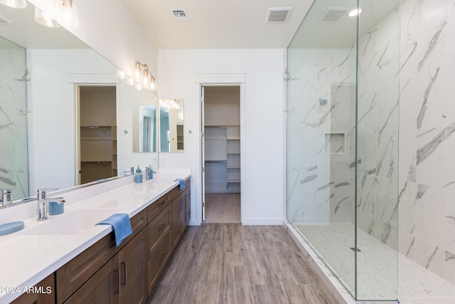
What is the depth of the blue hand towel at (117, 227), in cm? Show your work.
Edge pixels: (98, 222), (119, 244)
True size ~ 17.3 cm
Size in pixels = sqrt((119 - 98)**2 + (244 - 222)**2) = 30 px
Focal length ~ 200 px
Depth = focal length * true size / size in pixels = 200 * 17.3 / 30 = 115.3 cm
